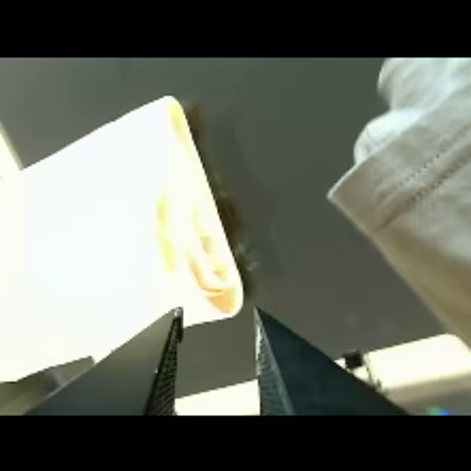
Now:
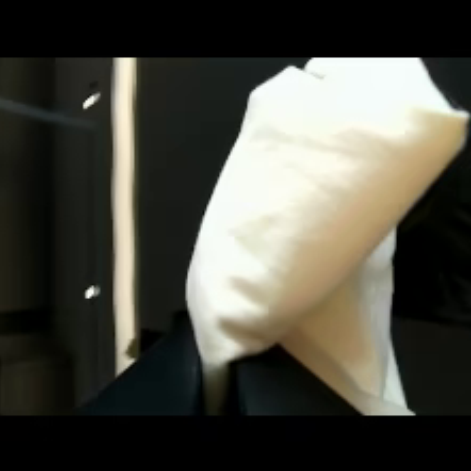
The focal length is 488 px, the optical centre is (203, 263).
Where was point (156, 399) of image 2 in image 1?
on the gripper
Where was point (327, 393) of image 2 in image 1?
on the gripper
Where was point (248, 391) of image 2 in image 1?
on the gripper
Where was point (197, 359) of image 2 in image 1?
on the gripper
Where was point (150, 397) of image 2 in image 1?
on the gripper
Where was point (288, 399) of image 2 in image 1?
on the gripper
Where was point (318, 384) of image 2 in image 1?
on the gripper
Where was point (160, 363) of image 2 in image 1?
on the gripper
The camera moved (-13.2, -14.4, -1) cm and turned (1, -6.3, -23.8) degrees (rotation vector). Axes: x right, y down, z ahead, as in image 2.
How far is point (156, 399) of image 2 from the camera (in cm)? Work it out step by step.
In image 1: it moves with the camera, so can't triangulate
Depth ≈ 10.3 cm
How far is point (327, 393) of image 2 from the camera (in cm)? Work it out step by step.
In image 1: it moves with the camera, so can't triangulate
Depth ≈ 10.6 cm
